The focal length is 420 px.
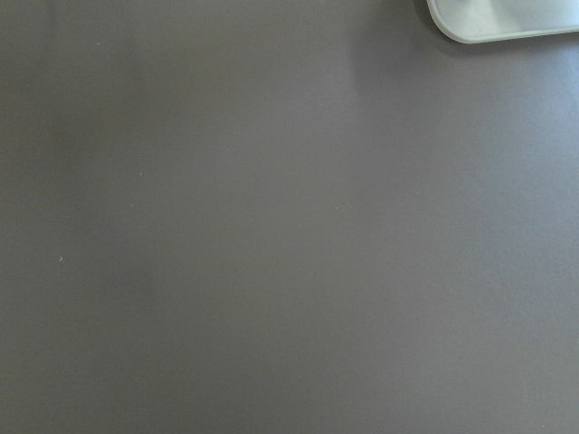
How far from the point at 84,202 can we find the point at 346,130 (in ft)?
0.64

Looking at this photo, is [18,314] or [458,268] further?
[458,268]

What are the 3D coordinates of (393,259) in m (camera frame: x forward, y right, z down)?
(0.320, 0.079, 0.030)

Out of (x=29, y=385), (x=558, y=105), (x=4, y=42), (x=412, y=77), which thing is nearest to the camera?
(x=29, y=385)

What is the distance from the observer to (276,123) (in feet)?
1.03

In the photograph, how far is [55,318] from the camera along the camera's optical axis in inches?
10.46

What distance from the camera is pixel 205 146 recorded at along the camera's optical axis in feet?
0.99

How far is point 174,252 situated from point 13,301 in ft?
0.33

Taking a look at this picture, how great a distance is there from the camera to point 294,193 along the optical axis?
0.31 metres

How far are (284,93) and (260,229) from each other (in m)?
0.11

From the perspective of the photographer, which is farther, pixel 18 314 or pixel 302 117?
pixel 302 117

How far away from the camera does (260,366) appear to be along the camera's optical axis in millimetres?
285

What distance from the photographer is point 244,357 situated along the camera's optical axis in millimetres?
284

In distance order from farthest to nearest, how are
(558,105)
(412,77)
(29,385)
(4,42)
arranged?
(558,105), (412,77), (4,42), (29,385)

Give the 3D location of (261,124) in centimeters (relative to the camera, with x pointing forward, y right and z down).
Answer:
(31.3, -2.1, -7.1)

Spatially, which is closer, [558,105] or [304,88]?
[304,88]

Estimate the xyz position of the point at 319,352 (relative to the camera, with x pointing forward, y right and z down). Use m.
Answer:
(0.295, 0.021, 0.093)

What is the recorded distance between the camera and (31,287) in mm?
266

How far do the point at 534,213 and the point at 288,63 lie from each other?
0.24m

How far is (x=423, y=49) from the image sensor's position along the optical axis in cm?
35.3

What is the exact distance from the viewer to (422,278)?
0.32 meters

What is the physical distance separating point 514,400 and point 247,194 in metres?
0.26

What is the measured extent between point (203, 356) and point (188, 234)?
8.2 centimetres
